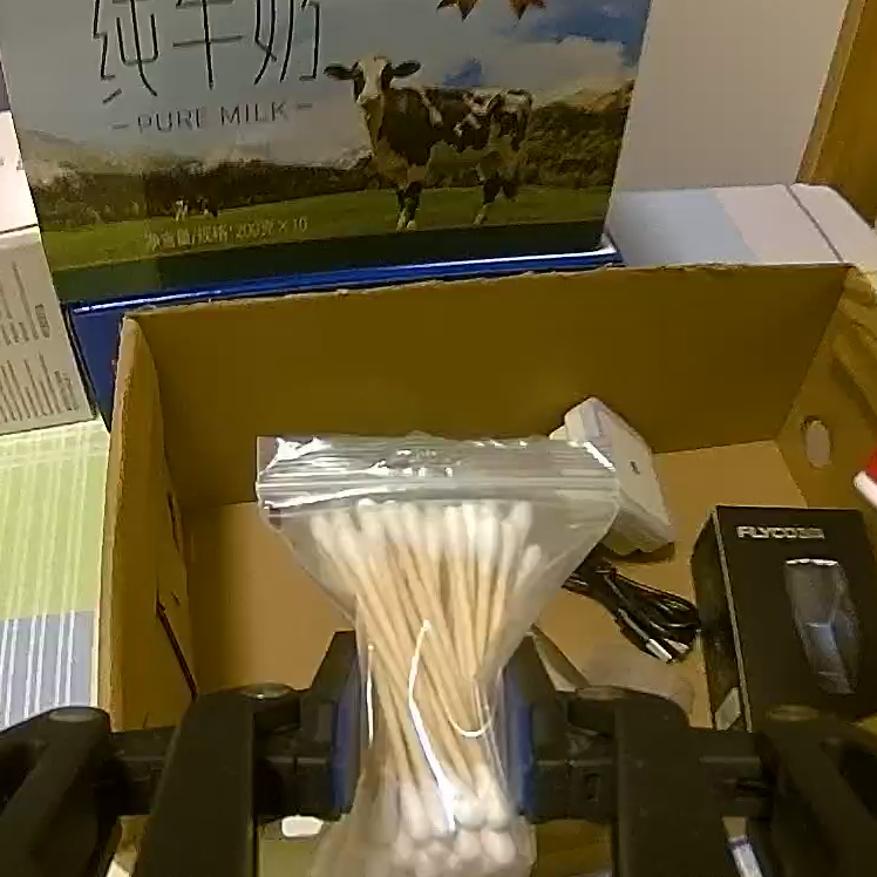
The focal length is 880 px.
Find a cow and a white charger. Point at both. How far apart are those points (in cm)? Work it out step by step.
Cow: pixel (406, 119), depth ≈ 35.0 cm
White charger: pixel (640, 527), depth ≈ 39.0 cm
Difference in the image plane ≈ 20.3 cm
Depth difference = 39.0 - 35.0 = 4.0 cm
Distance = sqrt(difference in the image plane^2 + depth difference^2) = sqrt(20.3^2 + 4.0^2) = 20.7 cm
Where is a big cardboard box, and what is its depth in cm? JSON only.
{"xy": [757, 379], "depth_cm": 42.3}
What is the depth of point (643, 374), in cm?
40.4
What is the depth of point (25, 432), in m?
0.442
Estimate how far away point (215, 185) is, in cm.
35.5
